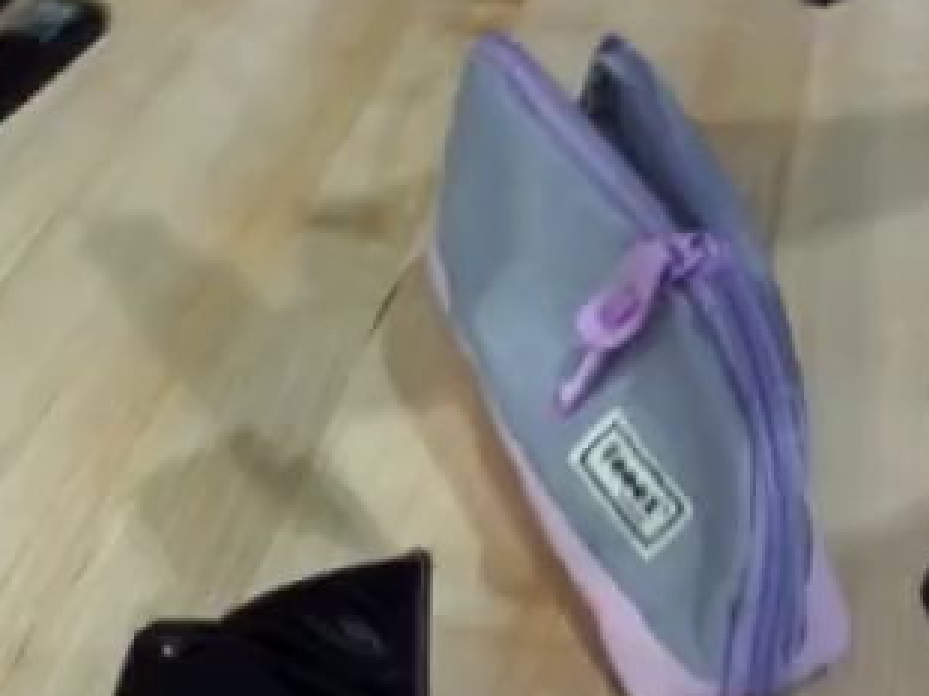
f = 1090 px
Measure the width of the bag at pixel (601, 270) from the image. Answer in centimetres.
9.0

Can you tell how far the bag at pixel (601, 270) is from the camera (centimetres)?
31.1

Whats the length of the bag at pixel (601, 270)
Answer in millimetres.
212

